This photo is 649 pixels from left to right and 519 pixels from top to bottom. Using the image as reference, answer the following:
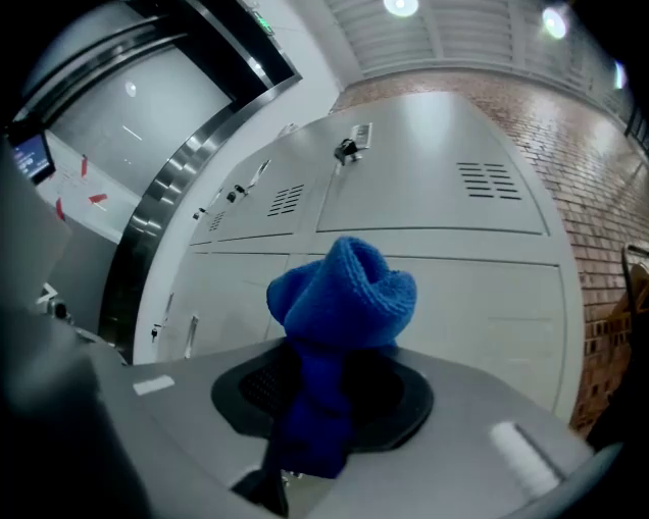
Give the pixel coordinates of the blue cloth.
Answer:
(340, 305)

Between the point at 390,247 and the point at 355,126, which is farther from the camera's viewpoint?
the point at 355,126

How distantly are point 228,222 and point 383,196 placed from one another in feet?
1.192

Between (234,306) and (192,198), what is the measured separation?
0.647 m

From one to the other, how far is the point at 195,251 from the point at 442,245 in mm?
592

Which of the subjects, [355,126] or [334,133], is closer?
[355,126]

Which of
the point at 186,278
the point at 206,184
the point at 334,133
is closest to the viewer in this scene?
the point at 334,133

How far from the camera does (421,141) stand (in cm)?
17.6

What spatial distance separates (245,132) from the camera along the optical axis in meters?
0.717

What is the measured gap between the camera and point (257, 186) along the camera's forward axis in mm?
354

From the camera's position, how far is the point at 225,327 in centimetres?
20.2

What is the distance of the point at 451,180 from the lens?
0.438ft

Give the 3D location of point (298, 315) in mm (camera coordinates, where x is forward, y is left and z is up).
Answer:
(77, 14, -29)

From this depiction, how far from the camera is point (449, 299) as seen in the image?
0.099 meters

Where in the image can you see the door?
(478, 315)

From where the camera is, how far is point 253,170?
17.23 inches

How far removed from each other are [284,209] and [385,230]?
0.171 metres

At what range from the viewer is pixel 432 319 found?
10.0cm

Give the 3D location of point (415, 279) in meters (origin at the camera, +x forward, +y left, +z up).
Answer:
(0.118, -0.077, -0.017)
